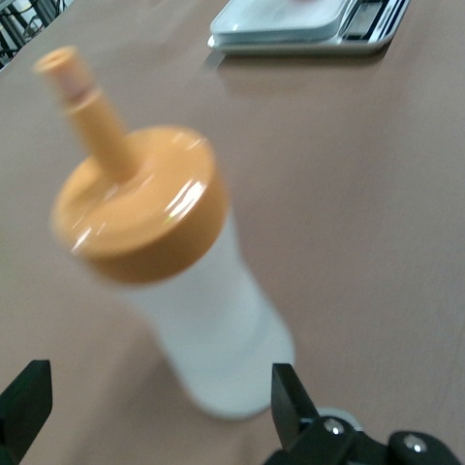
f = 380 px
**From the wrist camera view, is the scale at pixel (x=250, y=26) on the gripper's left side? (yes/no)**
No.

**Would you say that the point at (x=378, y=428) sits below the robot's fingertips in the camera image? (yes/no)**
Yes.

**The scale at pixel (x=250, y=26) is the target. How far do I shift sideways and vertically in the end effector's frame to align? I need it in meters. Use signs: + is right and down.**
0.08, -0.26

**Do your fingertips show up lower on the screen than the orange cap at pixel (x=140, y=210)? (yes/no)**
Yes.

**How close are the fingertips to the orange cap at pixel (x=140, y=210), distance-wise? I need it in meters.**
0.09

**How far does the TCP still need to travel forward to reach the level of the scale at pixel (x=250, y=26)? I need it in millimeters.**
274

